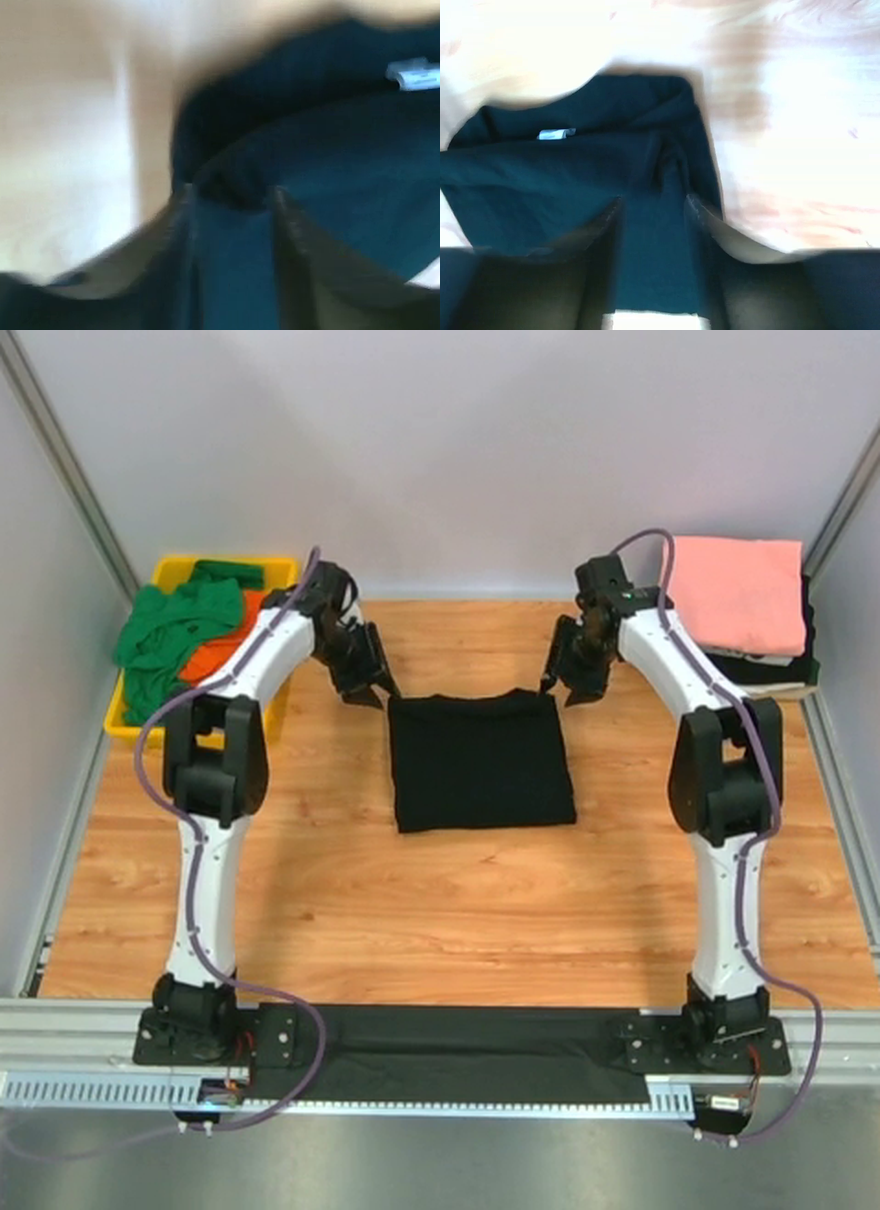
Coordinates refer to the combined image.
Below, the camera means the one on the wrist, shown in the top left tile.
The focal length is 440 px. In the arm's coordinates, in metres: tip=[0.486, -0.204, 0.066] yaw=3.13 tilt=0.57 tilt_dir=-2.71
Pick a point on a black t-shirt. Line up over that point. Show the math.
Black t-shirt: pixel (395, 155)
Spot straight below the gripper: (177, 127)
Gap right in the picture ~ 0.103 m
Gap up in the picture ~ -0.034 m
Picture right, in the arm's axes = (cos(yaw), sin(yaw)) = (cos(3.13), sin(3.13)) = (-1.000, 0.012)
Picture up, in the arm's axes = (-sin(yaw), cos(yaw)) = (-0.012, -1.000)
Move = gap right * picture right + gap up * picture up = 0.103 * (-1.000, 0.012) + (-0.034) * (-0.012, -1.000) = (-0.103, 0.035) m
Goal = tip + move = (0.486, -0.204) + (-0.103, 0.035) = (0.383, -0.169) m
Distance to move = sqrt((-0.103)**2 + 0.035**2) = 0.109 m
Lined up before the move (within 0.02 m)? 0.109 >= 0.02, so no
